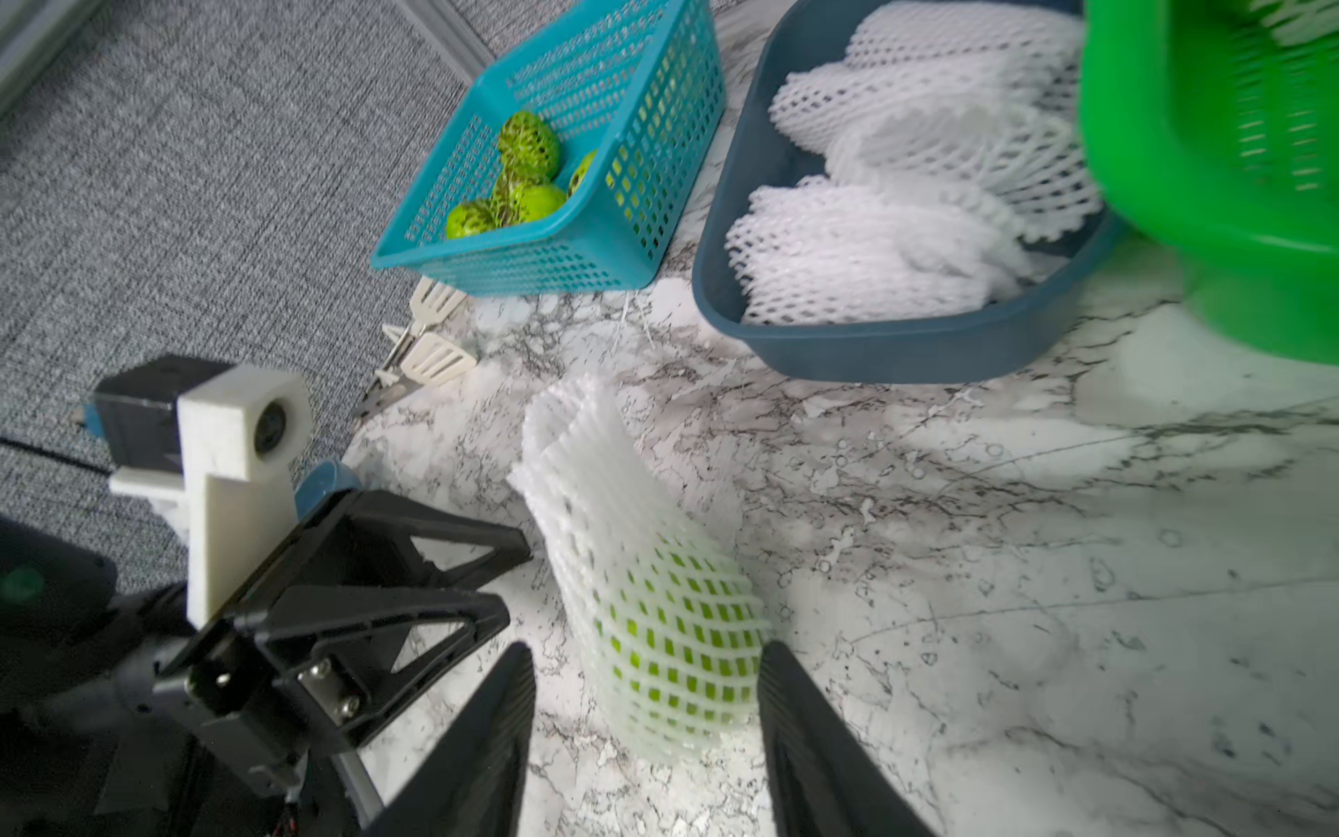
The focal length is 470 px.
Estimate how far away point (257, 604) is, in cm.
16.6
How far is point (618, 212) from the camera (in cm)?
31.3
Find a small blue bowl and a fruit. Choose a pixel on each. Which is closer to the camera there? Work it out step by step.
Small blue bowl: at (983, 344), depth ≈ 17.4 cm
Fruit: at (527, 141), depth ≈ 52.1 cm
Depths: 17.4 < 52.1
Answer: small blue bowl
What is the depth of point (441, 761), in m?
0.07
